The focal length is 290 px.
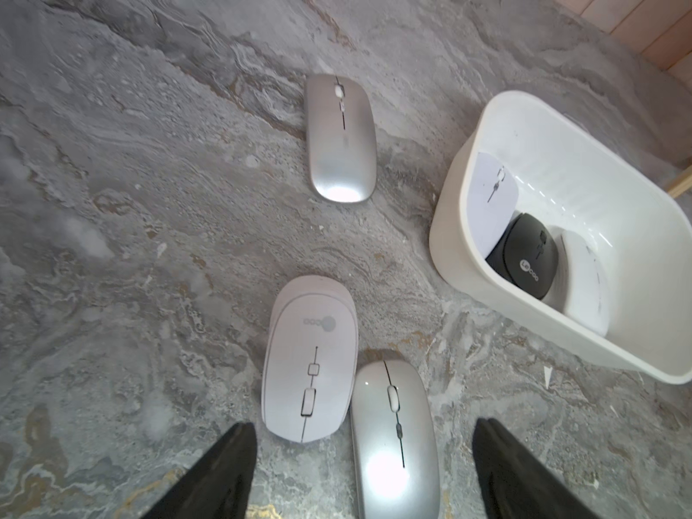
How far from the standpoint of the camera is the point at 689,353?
0.21 meters

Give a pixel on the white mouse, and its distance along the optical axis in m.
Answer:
[310, 359], 0.176 m

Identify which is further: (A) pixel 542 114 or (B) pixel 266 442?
(A) pixel 542 114

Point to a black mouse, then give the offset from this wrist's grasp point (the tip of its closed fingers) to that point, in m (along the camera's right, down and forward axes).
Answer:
(525, 256), offset (0.143, -0.054, 0.138)

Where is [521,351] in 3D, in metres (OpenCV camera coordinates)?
(0.157, 0.077, 0.247)

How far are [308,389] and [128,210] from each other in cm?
15.9

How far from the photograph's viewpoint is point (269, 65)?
0.25 metres

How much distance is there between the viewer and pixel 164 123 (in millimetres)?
219

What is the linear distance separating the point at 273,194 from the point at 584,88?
424 millimetres

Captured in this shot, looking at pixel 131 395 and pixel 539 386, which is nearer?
pixel 131 395

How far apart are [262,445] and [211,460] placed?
0.13 meters

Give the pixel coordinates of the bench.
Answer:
(137,180)

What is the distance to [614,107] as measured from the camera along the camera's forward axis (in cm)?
37.0

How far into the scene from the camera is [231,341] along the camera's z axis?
196 mm

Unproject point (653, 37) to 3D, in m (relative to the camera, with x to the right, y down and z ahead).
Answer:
(0.475, -0.320, 0.422)

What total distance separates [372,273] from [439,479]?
0.15 meters

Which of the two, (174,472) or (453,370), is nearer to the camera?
(174,472)

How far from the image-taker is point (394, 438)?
0.601 feet

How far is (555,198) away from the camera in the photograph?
0.935ft

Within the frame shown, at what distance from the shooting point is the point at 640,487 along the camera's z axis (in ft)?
0.80
